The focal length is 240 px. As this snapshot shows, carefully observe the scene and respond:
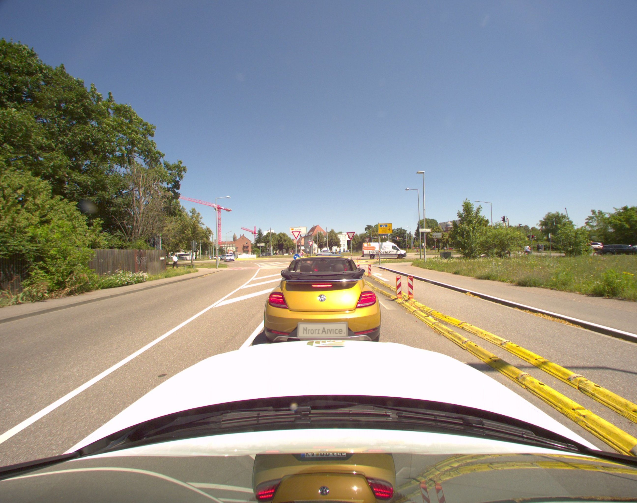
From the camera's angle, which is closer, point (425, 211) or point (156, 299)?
point (156, 299)

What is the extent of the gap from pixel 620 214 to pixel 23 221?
244 ft

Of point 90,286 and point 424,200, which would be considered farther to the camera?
point 424,200

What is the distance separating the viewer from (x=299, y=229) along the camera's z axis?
84.2ft

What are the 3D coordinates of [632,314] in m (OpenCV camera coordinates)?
(6.22, 1.29, 4.78)

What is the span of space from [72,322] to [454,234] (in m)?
26.4

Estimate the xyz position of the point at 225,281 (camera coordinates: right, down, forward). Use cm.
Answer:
(-585, 184, 1430)

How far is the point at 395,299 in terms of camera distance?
7.30 meters

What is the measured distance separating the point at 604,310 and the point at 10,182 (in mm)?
21098

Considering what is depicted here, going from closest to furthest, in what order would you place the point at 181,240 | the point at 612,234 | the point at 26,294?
the point at 26,294 → the point at 181,240 → the point at 612,234

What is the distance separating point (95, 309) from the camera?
7478mm

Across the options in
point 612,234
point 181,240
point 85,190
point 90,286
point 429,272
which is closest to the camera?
point 90,286

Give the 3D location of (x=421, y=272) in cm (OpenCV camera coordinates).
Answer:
(607, 136, 1467)

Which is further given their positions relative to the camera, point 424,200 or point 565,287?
point 424,200

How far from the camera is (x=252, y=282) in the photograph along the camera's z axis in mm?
12938

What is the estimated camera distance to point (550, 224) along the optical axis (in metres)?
72.6

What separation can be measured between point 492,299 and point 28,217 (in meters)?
20.3

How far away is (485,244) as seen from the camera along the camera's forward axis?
22740 millimetres

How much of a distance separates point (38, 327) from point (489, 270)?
15.0 metres

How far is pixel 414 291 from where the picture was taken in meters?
8.80

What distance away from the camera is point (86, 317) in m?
6.43

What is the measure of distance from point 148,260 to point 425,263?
1996cm

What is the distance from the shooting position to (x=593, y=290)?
21.9 ft
